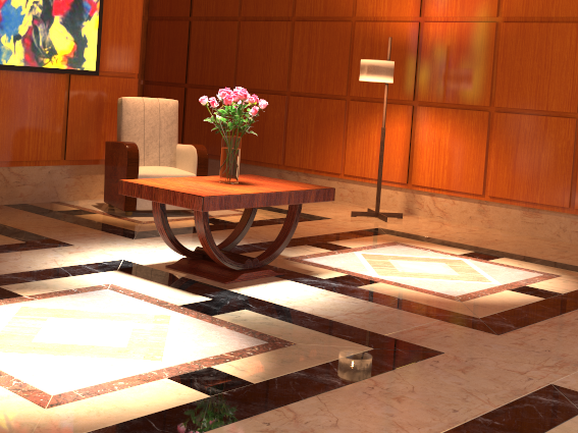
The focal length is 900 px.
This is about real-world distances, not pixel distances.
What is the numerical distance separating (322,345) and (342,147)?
5.24 meters

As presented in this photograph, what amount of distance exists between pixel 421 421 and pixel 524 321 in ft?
5.84

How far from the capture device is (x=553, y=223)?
26.0ft

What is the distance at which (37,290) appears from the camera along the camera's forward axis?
473cm

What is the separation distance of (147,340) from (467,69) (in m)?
5.16

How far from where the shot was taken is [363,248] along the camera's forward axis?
22.2ft

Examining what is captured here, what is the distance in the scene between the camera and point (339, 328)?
14.7 ft

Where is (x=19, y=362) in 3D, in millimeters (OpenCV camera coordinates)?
(-1063, 573, 3596)

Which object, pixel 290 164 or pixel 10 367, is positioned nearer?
pixel 10 367

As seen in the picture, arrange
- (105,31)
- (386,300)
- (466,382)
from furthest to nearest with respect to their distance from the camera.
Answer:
(105,31), (386,300), (466,382)

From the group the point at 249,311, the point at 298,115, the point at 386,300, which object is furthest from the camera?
the point at 298,115

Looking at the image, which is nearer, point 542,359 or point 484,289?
point 542,359

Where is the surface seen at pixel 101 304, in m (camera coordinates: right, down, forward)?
(-0.94, 0.44, 4.57)

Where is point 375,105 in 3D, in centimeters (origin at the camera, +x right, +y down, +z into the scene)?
(86, -110, 893)

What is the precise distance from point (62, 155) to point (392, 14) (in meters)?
3.45

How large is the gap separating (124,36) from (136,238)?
250 centimetres

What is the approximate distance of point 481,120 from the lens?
820cm

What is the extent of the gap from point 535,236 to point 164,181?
3890 millimetres

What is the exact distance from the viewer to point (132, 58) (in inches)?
323

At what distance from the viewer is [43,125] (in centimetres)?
758

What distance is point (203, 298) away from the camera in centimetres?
487

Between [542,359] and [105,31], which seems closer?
[542,359]

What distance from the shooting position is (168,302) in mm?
4724
